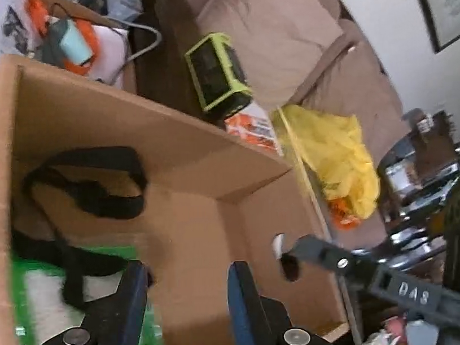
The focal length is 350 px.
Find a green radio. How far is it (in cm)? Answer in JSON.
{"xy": [218, 77], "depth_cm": 60.0}
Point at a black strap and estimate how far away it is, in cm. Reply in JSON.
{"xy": [84, 186], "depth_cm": 32.4}
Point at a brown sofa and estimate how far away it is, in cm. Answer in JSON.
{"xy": [276, 11], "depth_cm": 87.6}
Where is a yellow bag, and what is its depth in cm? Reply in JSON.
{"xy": [336, 152], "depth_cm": 109.7}
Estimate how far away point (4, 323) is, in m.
0.134
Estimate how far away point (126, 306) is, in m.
0.095
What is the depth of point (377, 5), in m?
1.286
